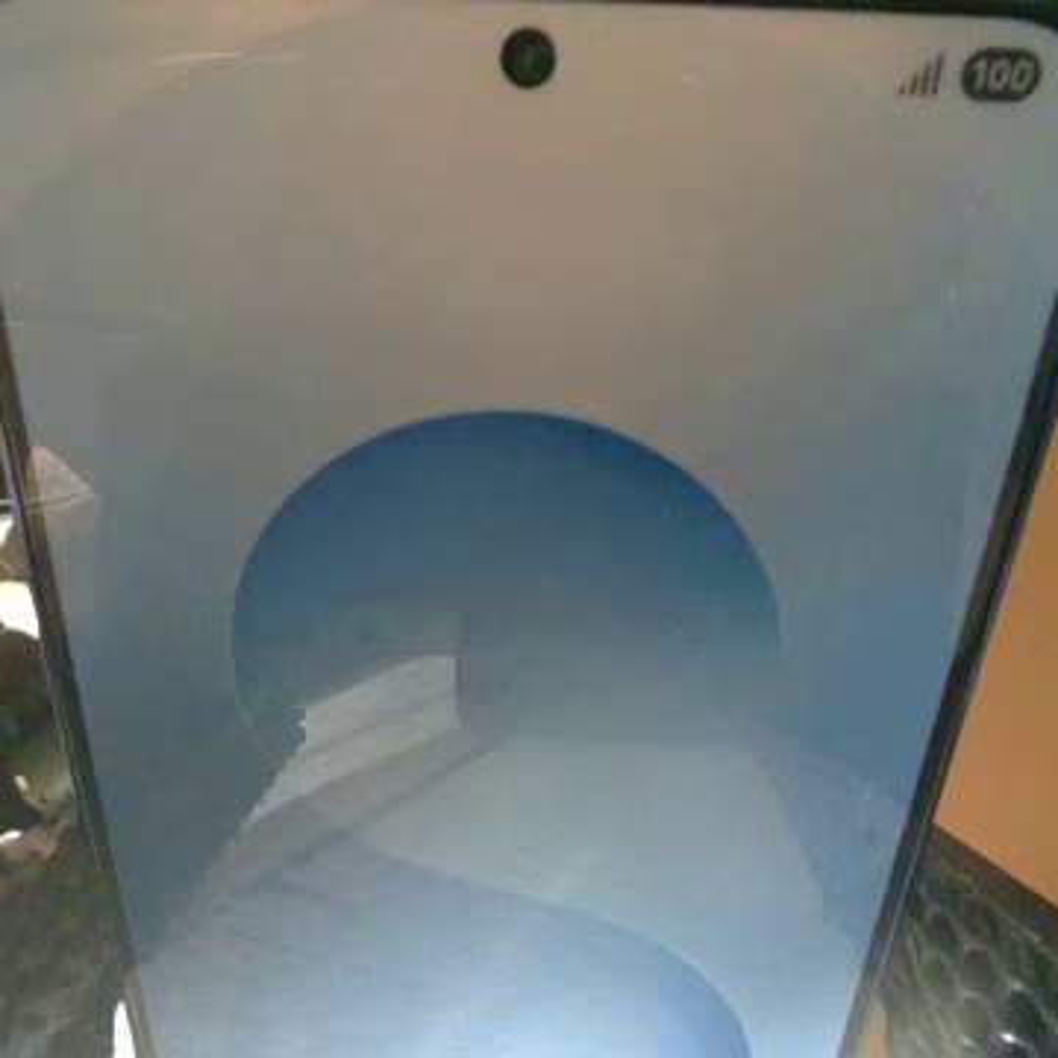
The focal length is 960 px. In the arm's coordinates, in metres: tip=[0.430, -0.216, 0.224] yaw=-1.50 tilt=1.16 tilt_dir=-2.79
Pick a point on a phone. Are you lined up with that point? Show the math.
Phone: pixel (533, 312)
Where the gripper would land if lowered straight down: (509, 869)
Error right in the image ≈ 0.026 m
Error up in the image ≈ 0.033 m
Image right, in the arm's axes = (cos(yaw), sin(yaw)) = (cos(-1.50), sin(-1.50)) = (0.071, -0.997)
Image up, in the arm's axes = (-sin(yaw), cos(yaw)) = (0.997, 0.071)
Move = error right × image right + error up × image up = 0.026 × (0.071, -0.997) + 0.033 × (0.997, 0.071) = (0.035, -0.024) m
Goal = tip + move = (0.430, -0.216) + (0.035, -0.024) = (0.465, -0.240) m
Distance to move = √(0.035² + (-0.024)²) = 0.042 m
Lined up (within 0.02 m)? 0.042 ≥ 0.02, so no
